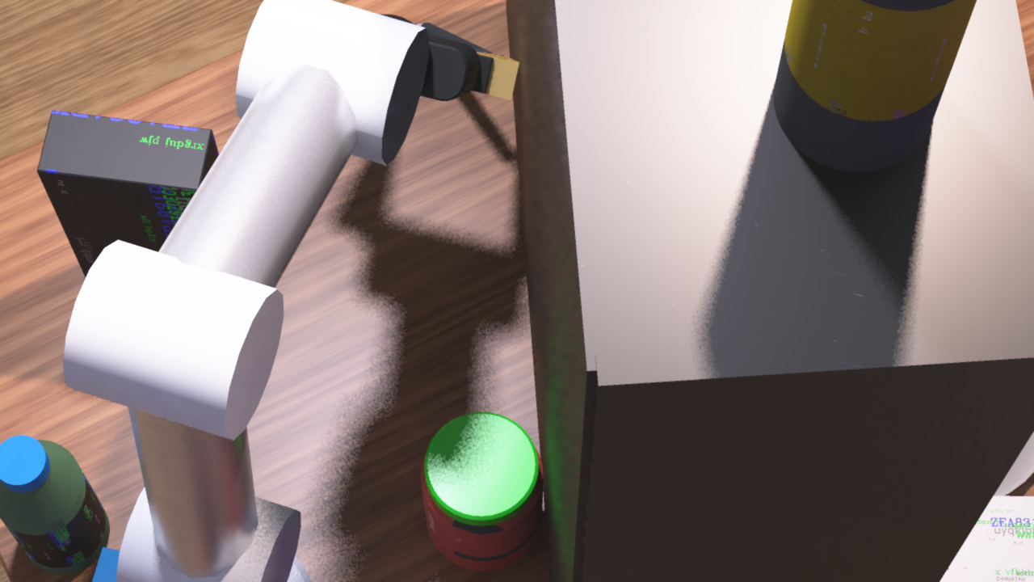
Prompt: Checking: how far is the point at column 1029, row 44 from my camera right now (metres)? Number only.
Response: 1.52

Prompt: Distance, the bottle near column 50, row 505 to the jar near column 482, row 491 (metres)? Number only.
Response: 0.25

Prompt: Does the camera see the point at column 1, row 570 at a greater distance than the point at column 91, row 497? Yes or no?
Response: yes

